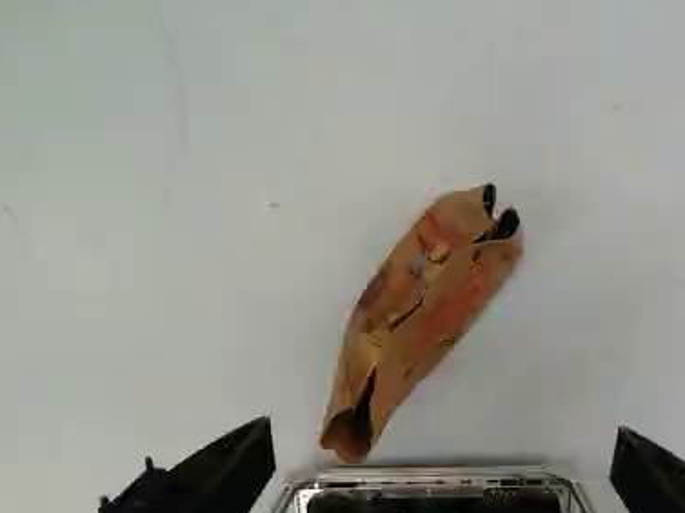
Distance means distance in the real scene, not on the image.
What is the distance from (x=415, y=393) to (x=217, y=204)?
0.493m

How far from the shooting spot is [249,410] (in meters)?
0.880

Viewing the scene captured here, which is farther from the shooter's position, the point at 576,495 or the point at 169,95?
the point at 169,95

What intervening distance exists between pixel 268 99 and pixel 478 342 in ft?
1.816

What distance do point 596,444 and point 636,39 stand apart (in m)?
0.725

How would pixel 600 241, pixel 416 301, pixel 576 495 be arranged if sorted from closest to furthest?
pixel 416 301 → pixel 576 495 → pixel 600 241

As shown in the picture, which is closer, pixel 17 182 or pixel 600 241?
pixel 600 241

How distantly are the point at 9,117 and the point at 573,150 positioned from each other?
3.179ft

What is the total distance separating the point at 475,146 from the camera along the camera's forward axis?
0.757 metres

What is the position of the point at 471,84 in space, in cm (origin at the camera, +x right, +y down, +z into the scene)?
(21.6, -28.4, 75.2)

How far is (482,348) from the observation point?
30.39 inches

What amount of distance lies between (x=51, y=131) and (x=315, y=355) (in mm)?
586

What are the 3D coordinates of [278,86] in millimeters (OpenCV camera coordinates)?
(-96, -275, 820)

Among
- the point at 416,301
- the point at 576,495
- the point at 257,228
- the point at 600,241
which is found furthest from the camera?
the point at 257,228

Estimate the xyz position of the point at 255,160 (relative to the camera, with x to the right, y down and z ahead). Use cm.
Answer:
(-14.1, -15.7, 83.8)

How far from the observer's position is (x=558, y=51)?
0.719m

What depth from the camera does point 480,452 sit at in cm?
78.2

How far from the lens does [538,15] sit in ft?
2.373

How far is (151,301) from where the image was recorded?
90.2cm

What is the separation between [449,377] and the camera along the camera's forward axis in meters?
0.788

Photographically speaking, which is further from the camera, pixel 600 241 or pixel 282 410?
pixel 282 410

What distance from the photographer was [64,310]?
94.0cm

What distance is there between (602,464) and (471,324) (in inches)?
15.74
